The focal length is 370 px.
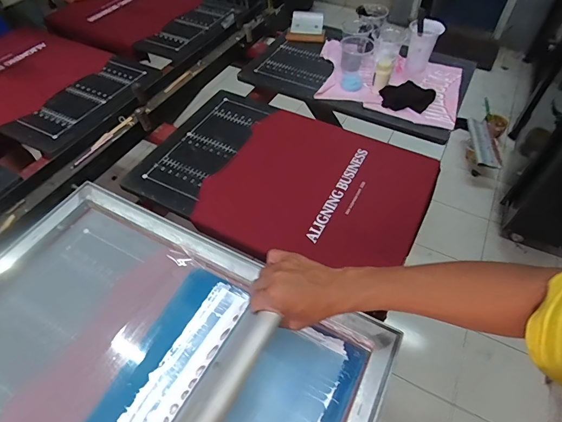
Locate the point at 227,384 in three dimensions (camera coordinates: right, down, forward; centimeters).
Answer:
(-5.9, 18.9, 40.1)

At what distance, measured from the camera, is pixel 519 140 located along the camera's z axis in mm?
1823

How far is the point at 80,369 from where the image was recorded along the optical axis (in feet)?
1.836

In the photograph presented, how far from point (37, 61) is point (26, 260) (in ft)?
2.278

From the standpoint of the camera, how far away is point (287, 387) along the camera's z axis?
0.531 meters

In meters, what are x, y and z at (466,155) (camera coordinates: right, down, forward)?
(0.891, -0.265, 1.766)

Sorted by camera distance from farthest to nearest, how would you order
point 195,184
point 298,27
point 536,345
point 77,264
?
point 298,27, point 195,184, point 77,264, point 536,345

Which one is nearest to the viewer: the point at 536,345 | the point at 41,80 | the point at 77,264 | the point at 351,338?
the point at 536,345

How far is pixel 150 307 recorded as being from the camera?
626mm

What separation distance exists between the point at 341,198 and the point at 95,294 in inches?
19.23

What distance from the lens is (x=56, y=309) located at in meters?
0.611

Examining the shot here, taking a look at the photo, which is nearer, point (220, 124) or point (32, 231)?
point (32, 231)

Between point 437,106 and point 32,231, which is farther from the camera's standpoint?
point 437,106

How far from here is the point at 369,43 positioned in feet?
3.010

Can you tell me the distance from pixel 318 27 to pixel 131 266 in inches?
35.40

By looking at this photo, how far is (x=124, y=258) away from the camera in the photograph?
65.8cm

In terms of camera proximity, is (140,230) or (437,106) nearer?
(140,230)

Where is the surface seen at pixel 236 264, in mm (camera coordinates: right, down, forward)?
(-77, 93, 636)

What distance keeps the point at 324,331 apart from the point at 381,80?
0.658m

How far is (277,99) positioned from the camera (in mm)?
1031

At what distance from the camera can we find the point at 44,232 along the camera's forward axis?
686 millimetres

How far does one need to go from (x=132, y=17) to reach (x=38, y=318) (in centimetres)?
106.9

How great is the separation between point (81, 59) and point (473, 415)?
1.632 meters
